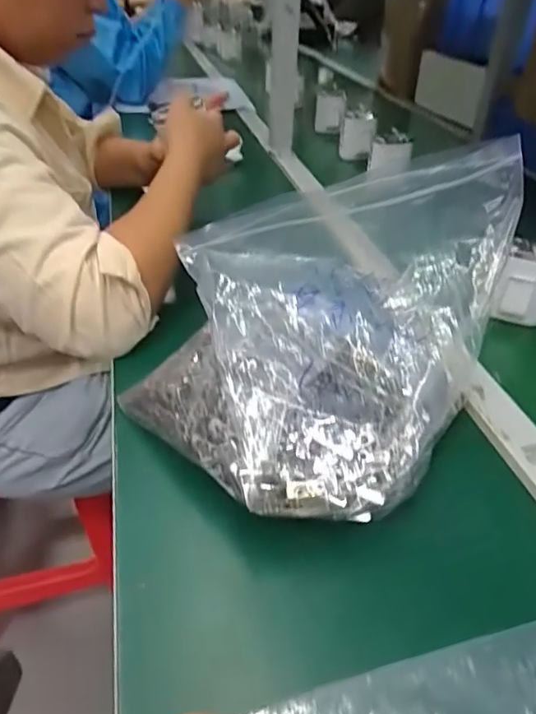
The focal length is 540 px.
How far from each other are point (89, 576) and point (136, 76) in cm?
99.7

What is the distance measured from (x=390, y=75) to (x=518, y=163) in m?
1.34

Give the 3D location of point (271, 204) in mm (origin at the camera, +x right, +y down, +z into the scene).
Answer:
(3, -140, 495)

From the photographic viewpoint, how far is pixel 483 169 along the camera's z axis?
0.40m

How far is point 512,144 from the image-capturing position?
38.8 cm

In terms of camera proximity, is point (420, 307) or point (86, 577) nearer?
point (420, 307)

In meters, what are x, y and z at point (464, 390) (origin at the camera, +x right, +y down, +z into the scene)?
(0.172, 0.029, 0.471)

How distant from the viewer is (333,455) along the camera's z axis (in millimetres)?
346

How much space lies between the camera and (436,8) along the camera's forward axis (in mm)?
1341

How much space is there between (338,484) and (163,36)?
1.22 m

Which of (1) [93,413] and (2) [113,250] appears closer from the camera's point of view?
(2) [113,250]

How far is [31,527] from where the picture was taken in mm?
1212

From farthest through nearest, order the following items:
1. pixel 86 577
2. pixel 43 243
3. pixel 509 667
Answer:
pixel 86 577 > pixel 43 243 > pixel 509 667

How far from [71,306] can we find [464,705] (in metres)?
0.40

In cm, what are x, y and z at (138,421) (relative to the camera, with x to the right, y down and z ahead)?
(-10.4, 5.2, 43.1)

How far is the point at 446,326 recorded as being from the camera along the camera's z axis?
1.238ft

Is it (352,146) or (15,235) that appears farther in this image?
(352,146)

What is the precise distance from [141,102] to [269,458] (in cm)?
111.3

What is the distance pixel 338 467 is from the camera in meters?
0.34

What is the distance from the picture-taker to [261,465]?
0.34m

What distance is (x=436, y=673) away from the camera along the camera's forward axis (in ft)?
0.95

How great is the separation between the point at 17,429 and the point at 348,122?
0.78 m

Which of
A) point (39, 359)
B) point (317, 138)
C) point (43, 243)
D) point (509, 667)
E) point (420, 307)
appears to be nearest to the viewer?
point (509, 667)
